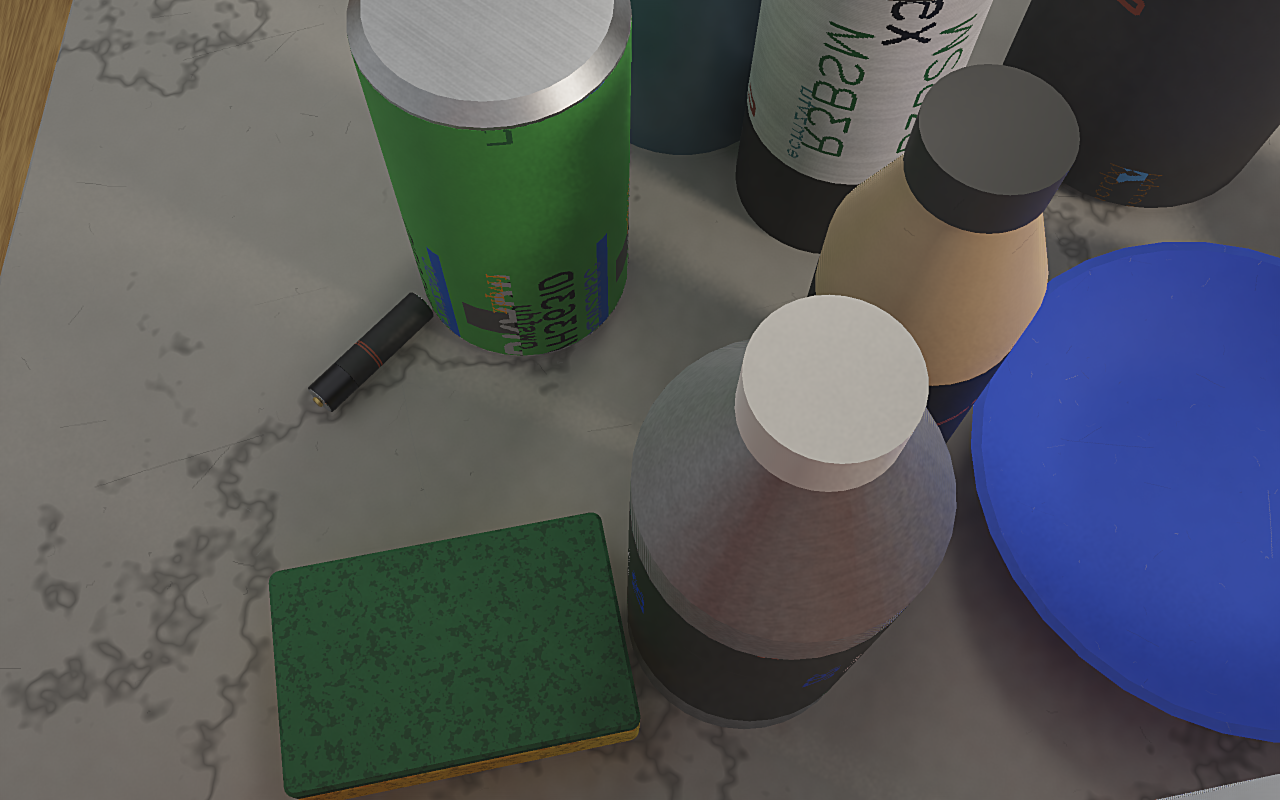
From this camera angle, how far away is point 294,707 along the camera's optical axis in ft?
0.958

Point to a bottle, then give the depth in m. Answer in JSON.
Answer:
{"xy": [958, 227], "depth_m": 0.220}

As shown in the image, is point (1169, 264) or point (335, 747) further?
point (1169, 264)

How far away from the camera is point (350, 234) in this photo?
1.243ft

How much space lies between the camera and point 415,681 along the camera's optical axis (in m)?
0.295

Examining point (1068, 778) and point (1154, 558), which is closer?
point (1068, 778)

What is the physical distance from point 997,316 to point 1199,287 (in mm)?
151

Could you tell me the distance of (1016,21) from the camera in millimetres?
421

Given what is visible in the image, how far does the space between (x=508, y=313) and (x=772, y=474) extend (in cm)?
15.3

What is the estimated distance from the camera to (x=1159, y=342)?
1.176ft

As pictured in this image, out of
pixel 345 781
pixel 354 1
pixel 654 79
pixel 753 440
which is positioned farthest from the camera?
pixel 654 79

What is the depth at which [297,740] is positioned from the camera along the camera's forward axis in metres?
0.289

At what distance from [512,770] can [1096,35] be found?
267 mm

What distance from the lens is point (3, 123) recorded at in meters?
1.295

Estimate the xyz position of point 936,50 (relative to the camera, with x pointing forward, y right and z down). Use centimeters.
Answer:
(29.3, 7.5, -8.9)

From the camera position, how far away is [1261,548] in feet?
1.102

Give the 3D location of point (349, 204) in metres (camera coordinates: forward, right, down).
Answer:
(0.384, -0.097, -0.065)

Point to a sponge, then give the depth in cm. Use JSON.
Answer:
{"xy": [449, 659], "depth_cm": 29.7}

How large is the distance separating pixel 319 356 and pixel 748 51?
0.164 meters
